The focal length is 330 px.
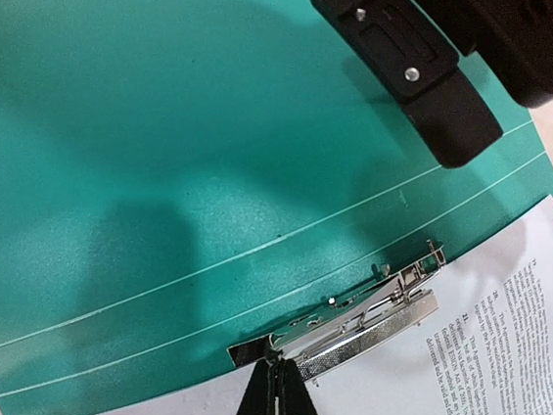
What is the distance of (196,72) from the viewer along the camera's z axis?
129 millimetres

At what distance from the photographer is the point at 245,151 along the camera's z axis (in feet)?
0.419

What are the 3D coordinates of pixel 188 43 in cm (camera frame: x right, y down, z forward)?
(-3.8, -7.1, 13.0)

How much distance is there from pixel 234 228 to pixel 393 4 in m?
0.092

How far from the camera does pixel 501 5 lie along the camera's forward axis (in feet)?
0.155

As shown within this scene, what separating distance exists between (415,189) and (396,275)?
40 millimetres

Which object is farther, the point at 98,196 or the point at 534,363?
the point at 534,363

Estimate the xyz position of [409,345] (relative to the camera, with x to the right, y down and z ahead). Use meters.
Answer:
(0.055, 0.057, 0.124)

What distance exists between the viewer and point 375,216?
5.24 inches

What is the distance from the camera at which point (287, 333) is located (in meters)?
0.118

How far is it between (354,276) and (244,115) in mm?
78

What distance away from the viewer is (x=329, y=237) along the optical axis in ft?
0.421

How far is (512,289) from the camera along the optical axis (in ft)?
0.456

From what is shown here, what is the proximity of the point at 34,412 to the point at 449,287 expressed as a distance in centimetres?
18.9

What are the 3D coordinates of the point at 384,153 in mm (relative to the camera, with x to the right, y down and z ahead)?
(46, -23, 138)

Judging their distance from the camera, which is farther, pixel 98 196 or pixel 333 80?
pixel 333 80

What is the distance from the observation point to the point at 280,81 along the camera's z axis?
0.134m

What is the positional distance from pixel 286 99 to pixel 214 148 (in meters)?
0.036

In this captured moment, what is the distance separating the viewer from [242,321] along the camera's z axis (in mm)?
118

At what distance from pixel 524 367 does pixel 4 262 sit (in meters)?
0.260

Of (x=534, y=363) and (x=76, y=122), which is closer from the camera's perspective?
(x=76, y=122)
